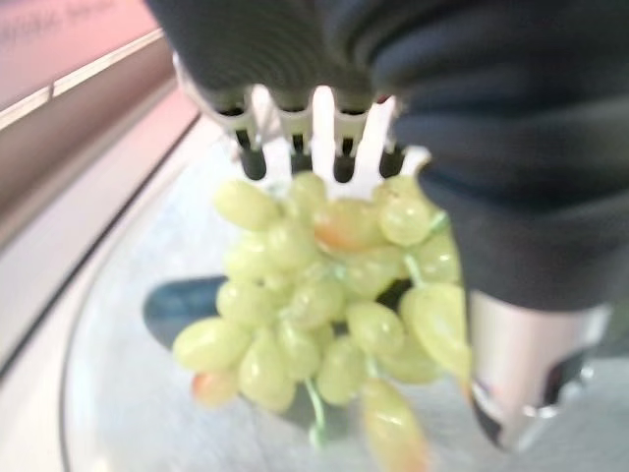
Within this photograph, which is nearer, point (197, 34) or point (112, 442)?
point (197, 34)

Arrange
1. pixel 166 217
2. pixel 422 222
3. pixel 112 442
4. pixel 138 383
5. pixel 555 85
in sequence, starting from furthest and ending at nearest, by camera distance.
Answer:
pixel 166 217
pixel 138 383
pixel 112 442
pixel 422 222
pixel 555 85

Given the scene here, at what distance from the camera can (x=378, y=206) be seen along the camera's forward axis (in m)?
0.141

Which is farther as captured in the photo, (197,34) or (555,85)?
(197,34)

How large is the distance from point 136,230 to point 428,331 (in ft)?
1.039

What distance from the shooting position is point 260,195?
0.152 m

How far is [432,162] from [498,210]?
0.61 inches

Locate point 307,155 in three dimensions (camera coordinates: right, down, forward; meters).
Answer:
(-0.007, -0.048, 0.147)

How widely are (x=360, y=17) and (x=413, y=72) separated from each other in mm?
12

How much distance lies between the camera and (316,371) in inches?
5.39

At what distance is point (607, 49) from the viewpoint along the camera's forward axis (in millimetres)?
37

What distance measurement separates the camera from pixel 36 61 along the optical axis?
43.15 inches

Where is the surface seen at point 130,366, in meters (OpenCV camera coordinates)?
(-0.138, 0.081, 0.222)

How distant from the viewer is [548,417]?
7.2 cm

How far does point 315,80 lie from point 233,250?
99mm

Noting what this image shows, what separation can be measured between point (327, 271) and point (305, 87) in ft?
0.265

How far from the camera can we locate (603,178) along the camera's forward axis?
44 millimetres

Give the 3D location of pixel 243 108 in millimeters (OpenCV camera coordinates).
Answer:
(-26, -50, 104)

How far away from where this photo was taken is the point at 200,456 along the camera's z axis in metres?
0.172

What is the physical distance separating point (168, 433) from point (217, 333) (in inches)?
3.53

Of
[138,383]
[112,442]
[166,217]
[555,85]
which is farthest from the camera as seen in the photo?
[166,217]

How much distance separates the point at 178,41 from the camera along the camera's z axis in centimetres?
6.7

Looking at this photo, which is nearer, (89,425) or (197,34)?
(197,34)
